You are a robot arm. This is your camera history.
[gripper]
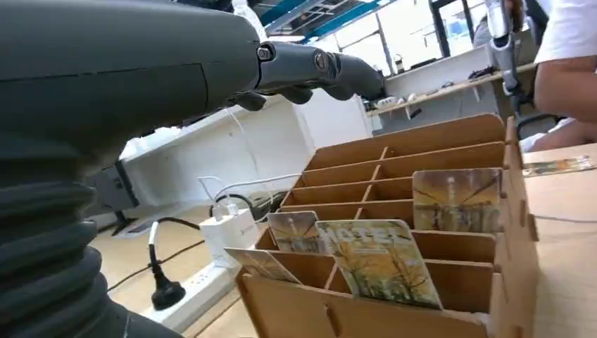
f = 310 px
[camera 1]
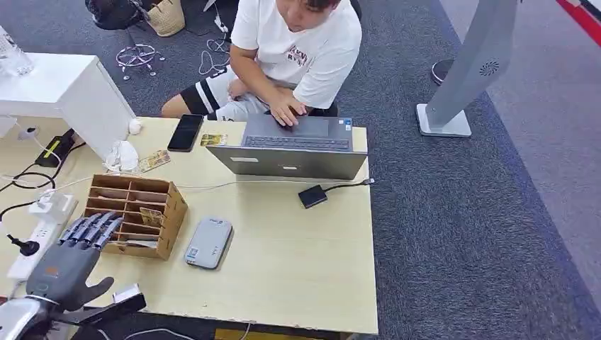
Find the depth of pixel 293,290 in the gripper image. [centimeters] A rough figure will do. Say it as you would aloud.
twenty-two centimetres
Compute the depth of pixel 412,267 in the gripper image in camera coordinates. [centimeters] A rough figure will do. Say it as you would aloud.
fifteen centimetres
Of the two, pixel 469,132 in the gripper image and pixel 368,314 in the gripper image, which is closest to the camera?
pixel 368,314 in the gripper image
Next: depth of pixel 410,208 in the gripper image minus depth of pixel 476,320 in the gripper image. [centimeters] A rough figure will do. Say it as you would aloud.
eight centimetres
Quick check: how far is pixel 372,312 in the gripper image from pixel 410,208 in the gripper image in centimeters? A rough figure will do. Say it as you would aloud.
eight centimetres
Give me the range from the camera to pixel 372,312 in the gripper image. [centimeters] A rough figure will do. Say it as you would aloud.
eighteen centimetres
